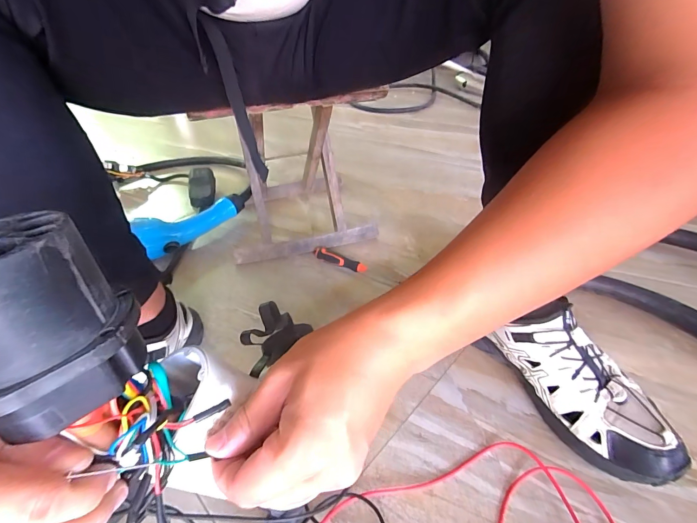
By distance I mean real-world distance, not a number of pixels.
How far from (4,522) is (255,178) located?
54.0 centimetres

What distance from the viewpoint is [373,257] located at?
0.624 metres

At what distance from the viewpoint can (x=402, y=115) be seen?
128.3cm

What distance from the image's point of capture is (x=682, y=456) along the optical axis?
0.337 meters

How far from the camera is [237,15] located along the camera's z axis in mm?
314

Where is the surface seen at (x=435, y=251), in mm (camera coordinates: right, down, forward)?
(160, -17, 637)

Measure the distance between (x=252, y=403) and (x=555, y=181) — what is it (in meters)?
0.218

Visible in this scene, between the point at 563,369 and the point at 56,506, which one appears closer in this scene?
the point at 56,506

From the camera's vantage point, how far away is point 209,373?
0.702ft

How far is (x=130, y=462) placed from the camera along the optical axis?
0.174 m

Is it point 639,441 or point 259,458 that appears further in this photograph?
point 639,441

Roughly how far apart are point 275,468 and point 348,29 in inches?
14.17

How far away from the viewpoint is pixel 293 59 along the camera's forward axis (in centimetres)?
37.1

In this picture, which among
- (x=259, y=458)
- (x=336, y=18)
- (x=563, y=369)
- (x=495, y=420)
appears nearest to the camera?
(x=259, y=458)

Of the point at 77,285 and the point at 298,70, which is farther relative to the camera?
the point at 298,70

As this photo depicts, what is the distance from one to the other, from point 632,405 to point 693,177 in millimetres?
298

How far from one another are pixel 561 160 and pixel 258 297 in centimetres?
47.0

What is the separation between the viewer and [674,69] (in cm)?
15.9

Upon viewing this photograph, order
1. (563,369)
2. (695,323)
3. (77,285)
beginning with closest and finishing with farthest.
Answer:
(77,285) < (563,369) < (695,323)

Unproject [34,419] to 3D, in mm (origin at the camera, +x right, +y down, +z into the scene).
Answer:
(-122, 62, 131)

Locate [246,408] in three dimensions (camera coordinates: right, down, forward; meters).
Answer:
(-0.060, 0.086, 0.199)

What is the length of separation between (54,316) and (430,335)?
0.572 feet

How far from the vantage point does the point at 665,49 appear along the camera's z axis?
159mm
